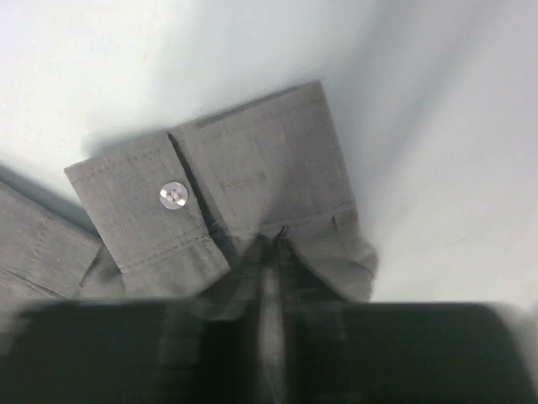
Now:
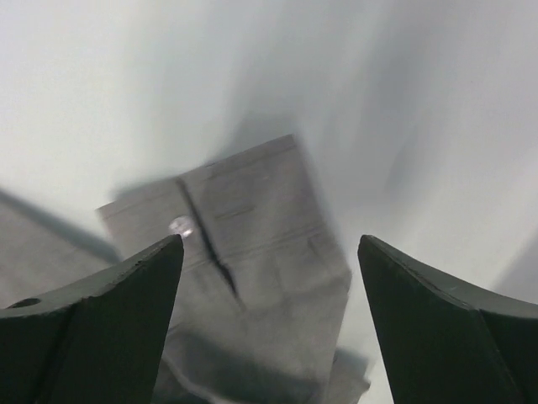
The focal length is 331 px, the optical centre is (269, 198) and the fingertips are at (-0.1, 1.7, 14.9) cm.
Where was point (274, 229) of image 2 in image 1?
[292, 202]
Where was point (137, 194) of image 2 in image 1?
[117, 152]
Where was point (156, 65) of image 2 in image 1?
out of view
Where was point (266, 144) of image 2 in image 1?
[283, 94]
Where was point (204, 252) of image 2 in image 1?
[202, 227]
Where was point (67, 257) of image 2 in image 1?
[39, 226]
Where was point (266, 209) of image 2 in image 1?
[282, 179]
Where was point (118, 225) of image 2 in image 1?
[90, 192]
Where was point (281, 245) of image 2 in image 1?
[299, 221]
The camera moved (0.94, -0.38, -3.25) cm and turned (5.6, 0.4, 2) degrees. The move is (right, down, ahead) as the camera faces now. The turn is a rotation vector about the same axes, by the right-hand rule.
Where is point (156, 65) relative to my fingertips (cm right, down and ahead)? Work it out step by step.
Same point in image 1: out of view, so can't triangulate
Depth ≈ 16.5 cm
Right of the camera = (x − centre x) × depth / focal length = (156 − 269) × 16.5 / 331 = -5.6 cm
Down from the camera = (y − centre y) × depth / focal length = (65 − 198) × 16.5 / 331 = -6.6 cm
From the fingertips = (right, down, depth) − fingertips = (-5.6, -6.6, 16.5) − (-0.1, 1.7, 14.9) = (-5.5, -8.3, 1.6) cm
Between the fingers? no
